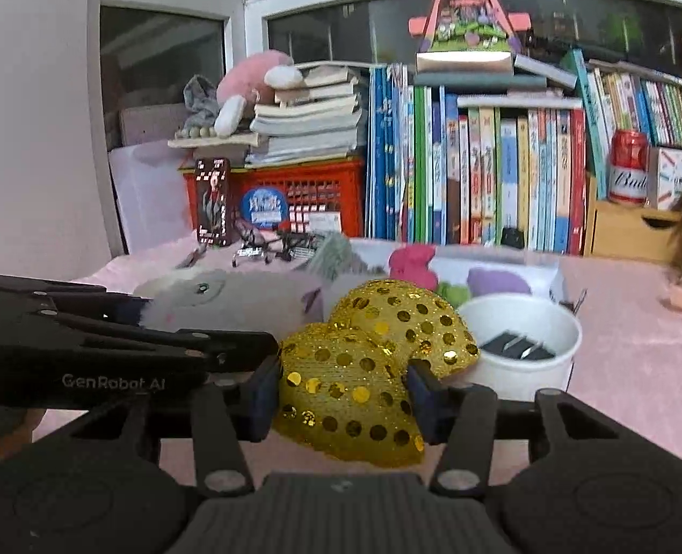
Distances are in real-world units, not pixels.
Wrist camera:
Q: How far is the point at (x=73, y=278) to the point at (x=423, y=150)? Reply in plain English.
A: A string stretched from the point at (x=73, y=278) to the point at (x=423, y=150) would measure 609 mm.
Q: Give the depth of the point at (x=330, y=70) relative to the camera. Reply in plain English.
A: The distance from the camera to the point at (x=330, y=70) comes out to 614 mm.
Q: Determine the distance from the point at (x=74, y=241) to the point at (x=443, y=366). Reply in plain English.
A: The actual distance between the point at (x=74, y=241) and the point at (x=443, y=366) is close to 628 mm.
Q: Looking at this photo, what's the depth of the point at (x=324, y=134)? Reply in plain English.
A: The camera sees the point at (x=324, y=134) at a depth of 612 mm.
